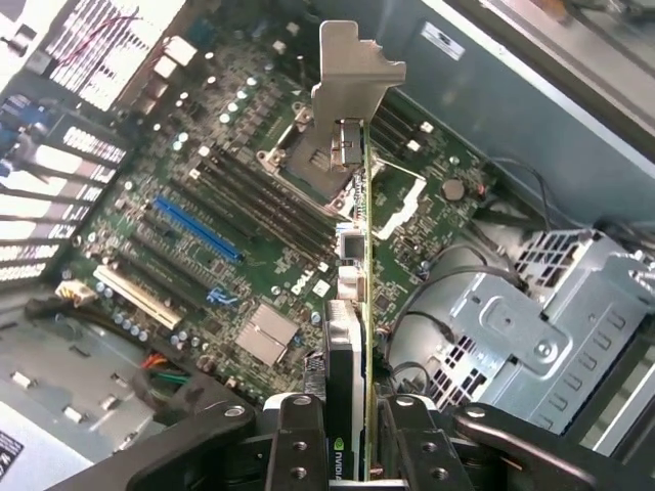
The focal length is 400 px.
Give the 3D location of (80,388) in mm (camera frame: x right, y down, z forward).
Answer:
(-171, 96, 277)

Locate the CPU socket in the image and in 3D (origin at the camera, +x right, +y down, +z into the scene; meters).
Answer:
[306,163], at (-0.018, -0.080, 0.368)

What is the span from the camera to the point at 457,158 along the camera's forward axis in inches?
14.76

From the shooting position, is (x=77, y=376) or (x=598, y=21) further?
(x=598, y=21)

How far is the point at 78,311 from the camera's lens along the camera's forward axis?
0.35 meters

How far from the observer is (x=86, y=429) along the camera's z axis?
247mm

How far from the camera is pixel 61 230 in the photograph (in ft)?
1.13

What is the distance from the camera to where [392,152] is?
0.37 m

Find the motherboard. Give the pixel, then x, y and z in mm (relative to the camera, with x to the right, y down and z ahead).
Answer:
[204, 204], at (-112, -42, 367)

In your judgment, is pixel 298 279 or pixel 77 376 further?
pixel 298 279

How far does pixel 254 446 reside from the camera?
0.10 meters

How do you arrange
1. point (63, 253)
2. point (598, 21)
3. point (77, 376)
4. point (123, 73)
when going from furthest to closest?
point (598, 21) → point (63, 253) → point (123, 73) → point (77, 376)

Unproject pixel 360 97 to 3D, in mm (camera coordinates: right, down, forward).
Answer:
(11, -50, 132)

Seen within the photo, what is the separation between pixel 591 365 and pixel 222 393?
0.29m

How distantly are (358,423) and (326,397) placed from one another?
1.3 centimetres

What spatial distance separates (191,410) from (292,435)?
0.23 metres

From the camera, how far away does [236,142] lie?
368mm

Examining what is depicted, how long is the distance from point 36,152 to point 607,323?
16.59 inches

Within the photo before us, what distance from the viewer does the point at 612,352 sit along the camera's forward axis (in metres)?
0.30

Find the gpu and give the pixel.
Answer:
[348,327]
